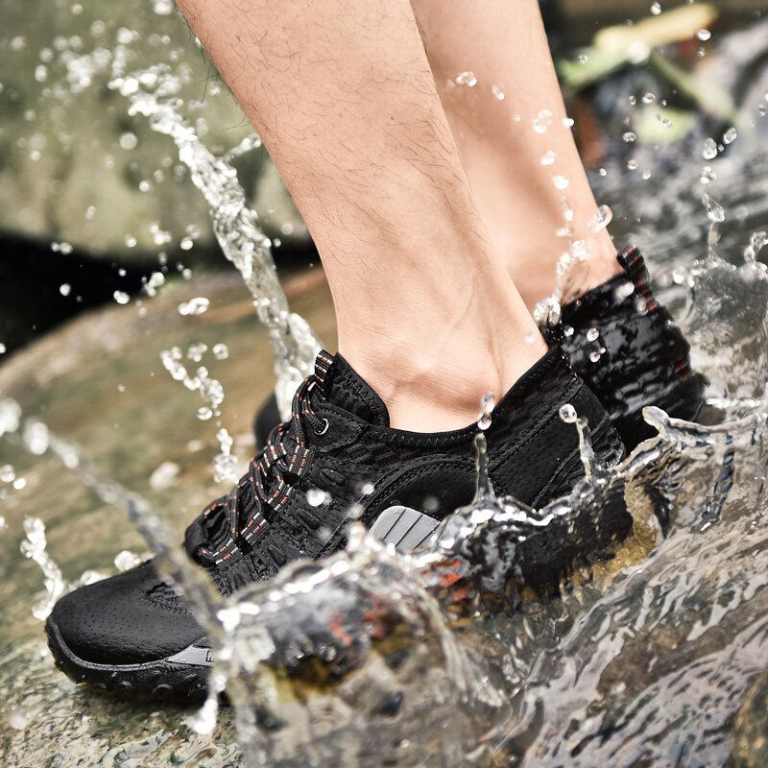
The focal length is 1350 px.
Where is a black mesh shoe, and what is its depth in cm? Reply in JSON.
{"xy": [321, 511], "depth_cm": 61.0}
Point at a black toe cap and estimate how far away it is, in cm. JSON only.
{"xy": [126, 619], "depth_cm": 62.4}
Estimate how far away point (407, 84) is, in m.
0.563
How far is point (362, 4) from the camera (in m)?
0.549
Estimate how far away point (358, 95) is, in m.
0.557
